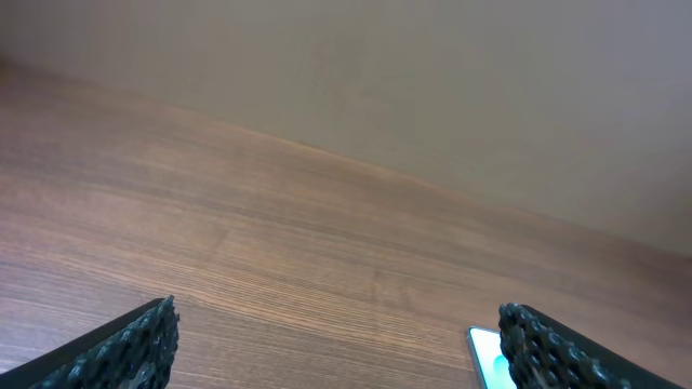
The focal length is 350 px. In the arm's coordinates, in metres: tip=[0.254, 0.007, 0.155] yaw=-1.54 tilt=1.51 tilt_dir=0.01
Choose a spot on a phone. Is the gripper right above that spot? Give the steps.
Phone: at (483, 338)
Where the gripper would land: below the picture
Error right in the picture ≈ 0.192 m
Error up in the picture ≈ 0.160 m
Picture right, in the arm's axes = (cos(yaw), sin(yaw)) = (cos(-1.54), sin(-1.54)) = (0.031, -1.000)
Picture up, in the arm's axes = (-sin(yaw), cos(yaw)) = (1.000, 0.031)
Move = error right · picture right + error up · picture up = 0.192 · (0.031, -1.000) + 0.160 · (1.000, 0.031) = (0.166, -0.187) m
Goal = tip + move = (0.254, 0.007) + (0.166, -0.187) = (0.420, -0.180) m
Length of the move = √(0.166² + (-0.187)²) = 0.250 m
Lined up (within 0.02 m)? 0.250 ≥ 0.02, so no
